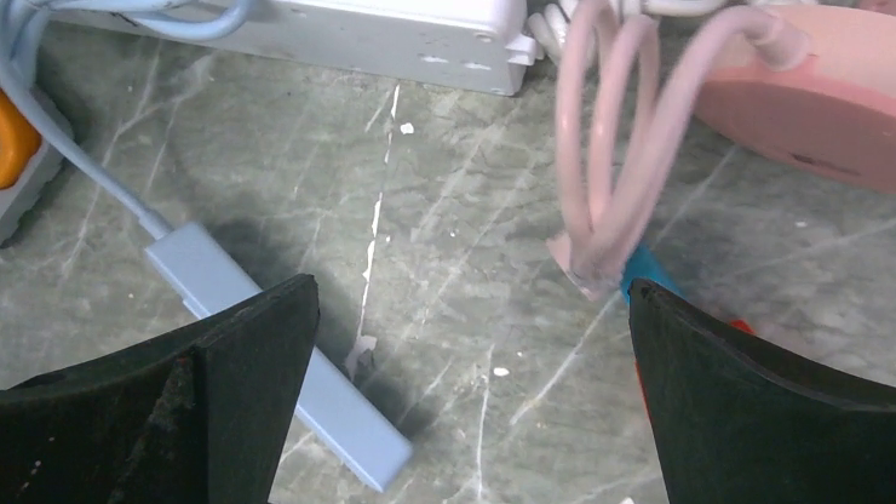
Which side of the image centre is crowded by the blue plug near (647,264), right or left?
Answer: Right
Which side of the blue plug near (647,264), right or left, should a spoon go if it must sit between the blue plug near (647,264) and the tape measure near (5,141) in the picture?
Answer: Left
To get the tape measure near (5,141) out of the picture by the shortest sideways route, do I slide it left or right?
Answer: Left
